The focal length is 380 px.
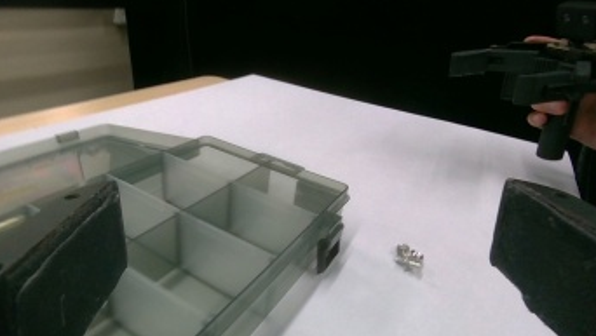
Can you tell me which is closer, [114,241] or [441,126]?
[114,241]

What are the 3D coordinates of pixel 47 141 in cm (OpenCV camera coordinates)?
(-22.9, -2.4, 32.9)

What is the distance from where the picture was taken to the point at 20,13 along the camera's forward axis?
1154 millimetres

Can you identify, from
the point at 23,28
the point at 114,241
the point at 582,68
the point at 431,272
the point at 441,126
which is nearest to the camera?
the point at 114,241

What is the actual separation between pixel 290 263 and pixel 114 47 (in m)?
1.601

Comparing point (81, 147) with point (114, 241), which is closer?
point (114, 241)

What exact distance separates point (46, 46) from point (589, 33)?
4.895ft

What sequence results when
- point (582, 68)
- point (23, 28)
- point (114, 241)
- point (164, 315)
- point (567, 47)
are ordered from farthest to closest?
point (23, 28), point (567, 47), point (582, 68), point (164, 315), point (114, 241)

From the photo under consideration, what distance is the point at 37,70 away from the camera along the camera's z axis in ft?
4.116

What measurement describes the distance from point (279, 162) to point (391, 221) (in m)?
0.103

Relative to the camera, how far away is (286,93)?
0.598 metres

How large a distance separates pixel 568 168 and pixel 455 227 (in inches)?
9.48

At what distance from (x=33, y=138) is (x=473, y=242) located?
1.308ft

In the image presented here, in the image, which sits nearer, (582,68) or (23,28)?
(582,68)

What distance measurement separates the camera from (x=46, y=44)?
1257 millimetres

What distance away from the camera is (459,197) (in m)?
0.362

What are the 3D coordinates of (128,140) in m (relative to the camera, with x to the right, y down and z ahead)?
(-0.166, -0.027, 0.357)

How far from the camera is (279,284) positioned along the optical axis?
19.7cm

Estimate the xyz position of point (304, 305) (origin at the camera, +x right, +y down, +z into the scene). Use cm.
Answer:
(0.3, 7.8, 21.4)

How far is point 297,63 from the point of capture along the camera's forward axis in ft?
3.332

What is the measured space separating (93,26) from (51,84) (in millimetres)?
276

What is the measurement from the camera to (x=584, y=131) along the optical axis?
1.216 ft

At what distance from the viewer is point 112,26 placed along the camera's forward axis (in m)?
1.470
